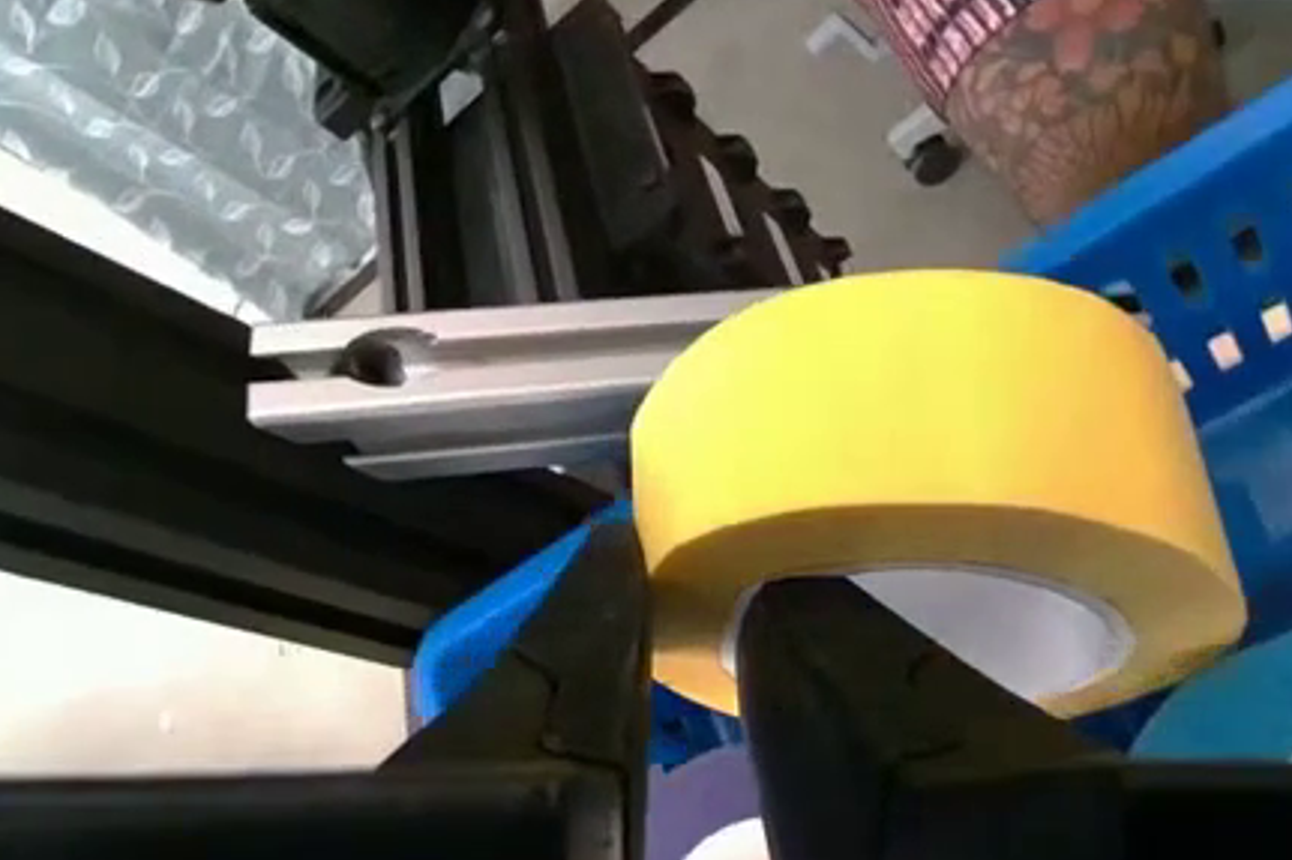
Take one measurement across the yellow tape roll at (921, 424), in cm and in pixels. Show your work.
Actual size ≈ 5.6 cm
Edge pixels: (634, 492), (1209, 492)
Size in pixels = 1209 − 634 = 575 px
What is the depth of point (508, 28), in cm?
30.8
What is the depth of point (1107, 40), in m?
0.411
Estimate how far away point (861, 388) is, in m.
0.088
